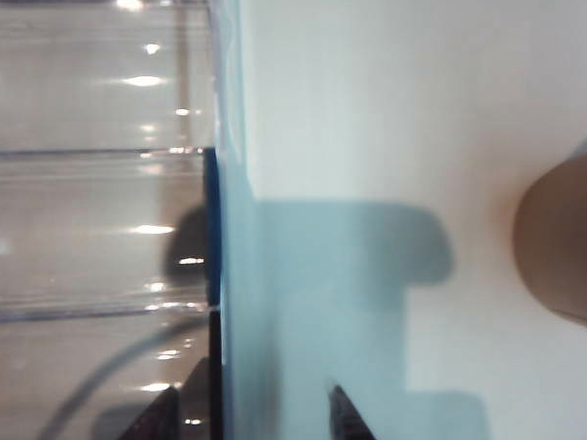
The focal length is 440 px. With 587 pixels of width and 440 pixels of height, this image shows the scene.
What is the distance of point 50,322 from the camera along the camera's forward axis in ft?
0.40

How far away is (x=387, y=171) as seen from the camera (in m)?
0.14

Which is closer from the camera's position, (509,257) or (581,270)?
(581,270)

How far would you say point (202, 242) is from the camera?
128 mm

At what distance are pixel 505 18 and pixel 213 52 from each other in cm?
9.6

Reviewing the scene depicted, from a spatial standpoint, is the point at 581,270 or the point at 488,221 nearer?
the point at 581,270

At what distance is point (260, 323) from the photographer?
129 mm

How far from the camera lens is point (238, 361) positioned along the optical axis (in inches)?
5.02

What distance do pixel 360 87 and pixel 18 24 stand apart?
101mm

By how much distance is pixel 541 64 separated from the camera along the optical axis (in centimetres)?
14.5

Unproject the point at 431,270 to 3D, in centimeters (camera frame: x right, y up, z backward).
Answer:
(4.2, -1.5, -13.6)

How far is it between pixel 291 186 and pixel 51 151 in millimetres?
68

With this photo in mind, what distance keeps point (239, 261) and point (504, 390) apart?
0.09 metres

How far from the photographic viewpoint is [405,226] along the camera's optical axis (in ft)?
0.45

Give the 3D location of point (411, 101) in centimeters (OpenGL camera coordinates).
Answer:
(3.7, 3.7, -14.0)

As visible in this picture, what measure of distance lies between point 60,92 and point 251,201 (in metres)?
0.06

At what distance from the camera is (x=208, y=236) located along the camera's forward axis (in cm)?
12.8

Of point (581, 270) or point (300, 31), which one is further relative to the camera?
point (300, 31)

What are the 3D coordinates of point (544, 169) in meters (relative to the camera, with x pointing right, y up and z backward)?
(0.081, 0.016, -0.143)

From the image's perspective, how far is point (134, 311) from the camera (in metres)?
0.12

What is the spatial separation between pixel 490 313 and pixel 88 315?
0.12m
